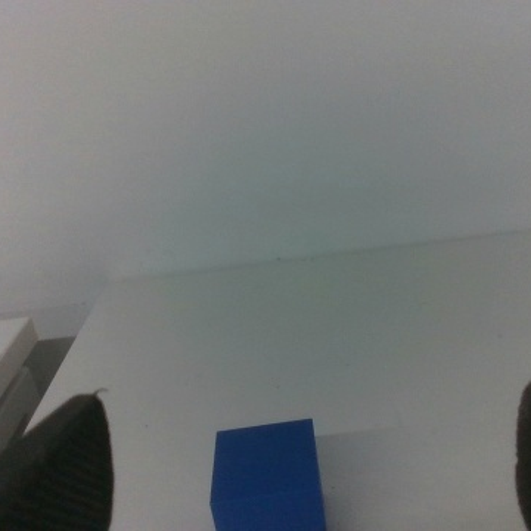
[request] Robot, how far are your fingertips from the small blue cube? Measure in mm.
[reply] 203
